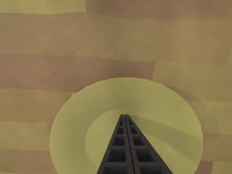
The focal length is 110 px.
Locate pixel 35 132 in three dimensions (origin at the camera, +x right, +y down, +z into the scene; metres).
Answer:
(-0.115, 0.065, 0.163)

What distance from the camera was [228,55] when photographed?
0.439 feet

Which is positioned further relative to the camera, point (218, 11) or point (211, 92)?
point (211, 92)

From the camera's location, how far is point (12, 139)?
16.6 cm

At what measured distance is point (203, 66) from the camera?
0.450 ft

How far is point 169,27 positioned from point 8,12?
0.181 meters

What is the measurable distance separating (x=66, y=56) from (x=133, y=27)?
8.5cm

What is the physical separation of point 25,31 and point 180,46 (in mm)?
180

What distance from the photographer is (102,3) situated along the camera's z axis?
0.124m

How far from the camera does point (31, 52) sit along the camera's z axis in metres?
0.138

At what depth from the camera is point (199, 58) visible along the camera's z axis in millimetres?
135

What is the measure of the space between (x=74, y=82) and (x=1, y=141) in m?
0.144

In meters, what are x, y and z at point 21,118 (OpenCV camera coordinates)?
(-0.131, 0.044, 0.158)

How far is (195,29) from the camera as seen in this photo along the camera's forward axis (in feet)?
0.421

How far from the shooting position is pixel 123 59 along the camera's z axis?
13.7 cm
